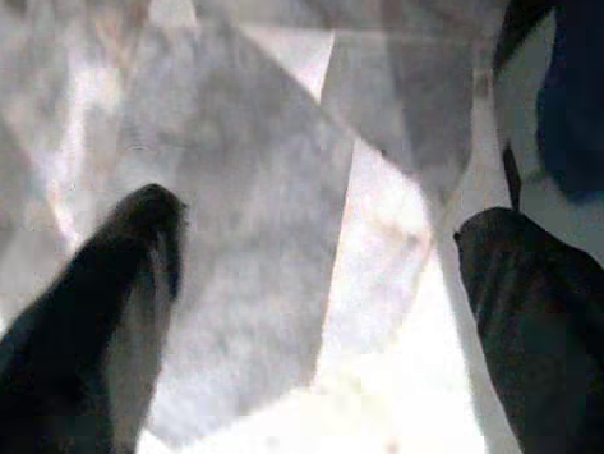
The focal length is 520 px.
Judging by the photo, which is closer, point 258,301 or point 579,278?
point 579,278

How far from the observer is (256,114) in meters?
0.674

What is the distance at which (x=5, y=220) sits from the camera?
0.600m

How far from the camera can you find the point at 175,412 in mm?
638

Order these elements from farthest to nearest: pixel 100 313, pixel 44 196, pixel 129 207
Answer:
pixel 44 196
pixel 129 207
pixel 100 313

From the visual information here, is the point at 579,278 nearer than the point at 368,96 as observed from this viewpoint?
Yes

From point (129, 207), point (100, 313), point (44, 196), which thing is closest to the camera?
point (100, 313)

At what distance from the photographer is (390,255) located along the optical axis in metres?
0.711

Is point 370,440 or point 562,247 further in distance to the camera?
point 370,440

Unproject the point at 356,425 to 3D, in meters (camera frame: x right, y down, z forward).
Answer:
(0.073, 0.262, 0.696)

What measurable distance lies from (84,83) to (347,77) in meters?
0.347

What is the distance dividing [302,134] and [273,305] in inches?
8.94

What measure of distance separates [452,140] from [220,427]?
0.505 metres

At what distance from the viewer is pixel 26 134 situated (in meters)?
0.609

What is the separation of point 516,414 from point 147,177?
603 millimetres

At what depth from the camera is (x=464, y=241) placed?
0.346 feet

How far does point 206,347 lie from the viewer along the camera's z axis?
64.6 centimetres

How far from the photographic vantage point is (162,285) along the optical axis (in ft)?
0.275

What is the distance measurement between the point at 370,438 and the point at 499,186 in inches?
15.74

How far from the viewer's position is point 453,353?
0.732 m

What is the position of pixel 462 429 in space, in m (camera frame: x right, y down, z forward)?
(0.221, 0.277, 0.726)

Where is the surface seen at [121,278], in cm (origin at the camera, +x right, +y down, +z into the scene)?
(-2.4, 0.7, 6.9)

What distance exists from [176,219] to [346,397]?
0.651 meters
